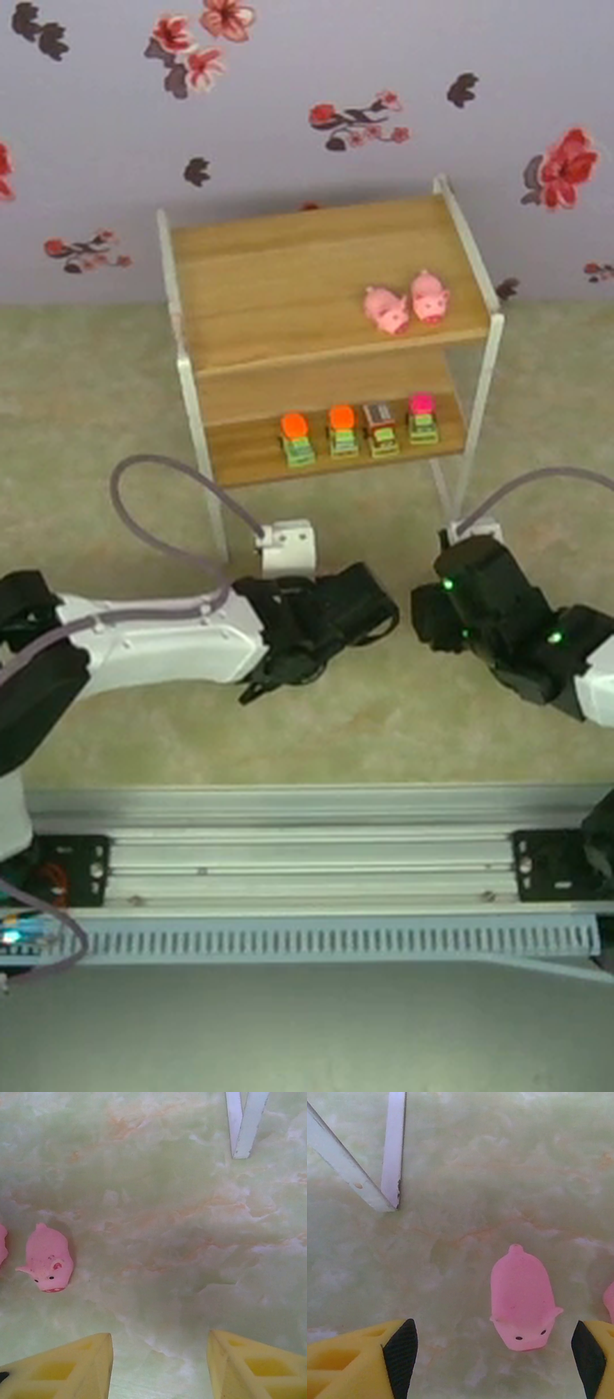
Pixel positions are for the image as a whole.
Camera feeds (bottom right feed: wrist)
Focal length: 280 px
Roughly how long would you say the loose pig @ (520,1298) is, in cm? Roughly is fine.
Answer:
around 4 cm
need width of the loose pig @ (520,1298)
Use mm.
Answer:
around 30 mm
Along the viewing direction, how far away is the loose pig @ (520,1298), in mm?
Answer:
around 125 mm
